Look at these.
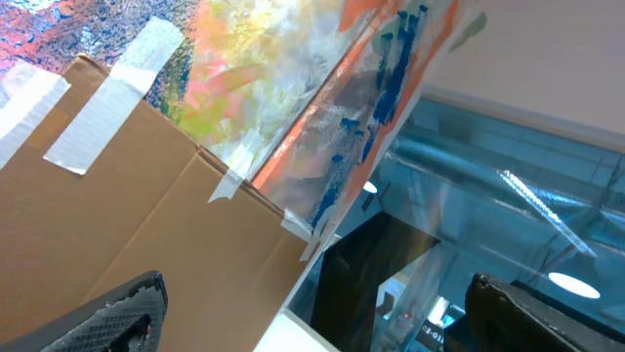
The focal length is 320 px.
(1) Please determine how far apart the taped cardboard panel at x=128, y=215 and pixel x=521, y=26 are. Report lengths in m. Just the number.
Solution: 1.224
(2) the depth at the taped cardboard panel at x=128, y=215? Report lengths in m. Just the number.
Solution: 0.491
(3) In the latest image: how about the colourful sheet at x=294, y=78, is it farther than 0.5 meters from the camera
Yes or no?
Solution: Yes
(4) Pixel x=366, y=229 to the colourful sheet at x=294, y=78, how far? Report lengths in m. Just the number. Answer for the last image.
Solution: 0.578
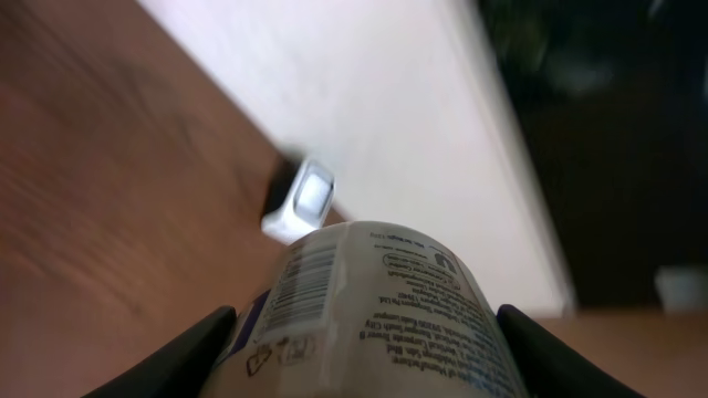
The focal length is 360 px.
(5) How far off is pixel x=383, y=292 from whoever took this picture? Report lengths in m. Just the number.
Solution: 0.071
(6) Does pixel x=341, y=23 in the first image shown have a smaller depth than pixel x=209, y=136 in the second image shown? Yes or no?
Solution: No
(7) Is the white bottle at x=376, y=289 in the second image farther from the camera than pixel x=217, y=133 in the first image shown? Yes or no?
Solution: No
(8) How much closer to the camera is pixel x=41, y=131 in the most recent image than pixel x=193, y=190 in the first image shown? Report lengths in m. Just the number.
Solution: 0.207
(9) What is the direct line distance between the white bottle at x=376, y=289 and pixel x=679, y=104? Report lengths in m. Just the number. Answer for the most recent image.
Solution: 0.682
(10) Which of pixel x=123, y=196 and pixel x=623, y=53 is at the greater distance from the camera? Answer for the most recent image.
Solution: pixel x=623, y=53
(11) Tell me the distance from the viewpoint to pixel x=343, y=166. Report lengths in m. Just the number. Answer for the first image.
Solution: 0.940
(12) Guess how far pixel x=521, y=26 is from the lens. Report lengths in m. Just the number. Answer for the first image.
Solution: 1.015
